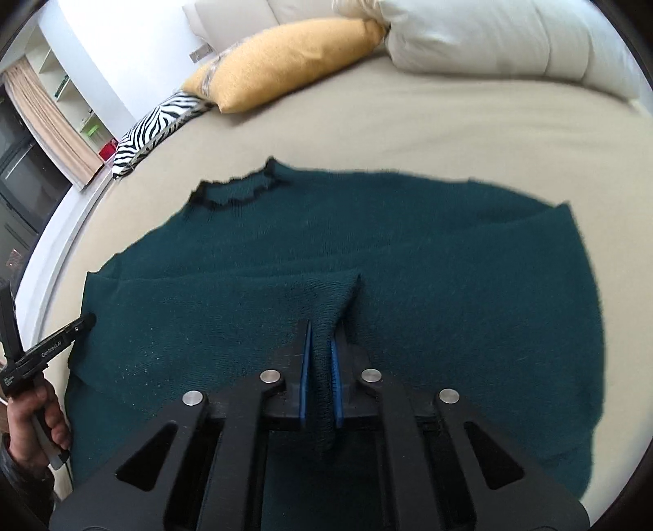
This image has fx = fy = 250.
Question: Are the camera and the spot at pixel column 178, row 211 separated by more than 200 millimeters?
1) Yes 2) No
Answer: 1

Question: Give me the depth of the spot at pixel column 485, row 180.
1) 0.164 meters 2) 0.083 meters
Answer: 1

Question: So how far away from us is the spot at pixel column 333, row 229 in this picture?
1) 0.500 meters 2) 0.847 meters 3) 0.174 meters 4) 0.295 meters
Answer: 3

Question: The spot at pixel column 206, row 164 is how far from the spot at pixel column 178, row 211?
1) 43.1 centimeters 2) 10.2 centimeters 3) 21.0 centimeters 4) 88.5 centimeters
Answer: 2

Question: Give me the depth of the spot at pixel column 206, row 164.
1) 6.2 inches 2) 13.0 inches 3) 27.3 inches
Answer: 2

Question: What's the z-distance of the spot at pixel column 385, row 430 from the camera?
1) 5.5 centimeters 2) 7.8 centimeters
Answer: 1

